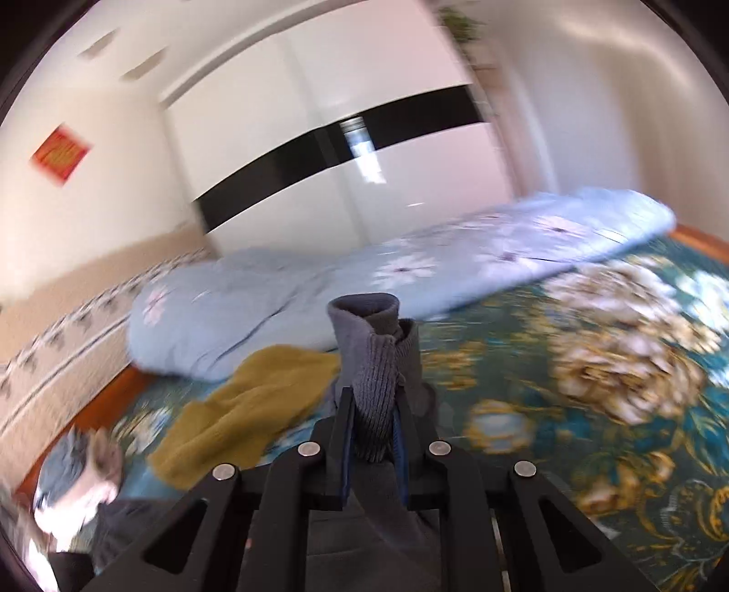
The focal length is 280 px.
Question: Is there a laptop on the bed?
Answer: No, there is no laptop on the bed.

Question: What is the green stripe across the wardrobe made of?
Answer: The stripe across the wardrobe is black, not green, and it looks glossy, though its material isn't certain.

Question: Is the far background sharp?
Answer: No, the background looks soft and somewhat blurry.

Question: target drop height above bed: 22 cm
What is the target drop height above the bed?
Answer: The target drop height above the bed is 22 cm.

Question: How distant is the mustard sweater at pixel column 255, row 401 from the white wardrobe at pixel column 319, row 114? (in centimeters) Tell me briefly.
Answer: I get 159.5 cm.

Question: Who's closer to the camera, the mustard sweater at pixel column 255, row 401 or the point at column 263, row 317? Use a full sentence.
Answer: It looks like the mustard sweater at pixel column 255, row 401 is nearer.

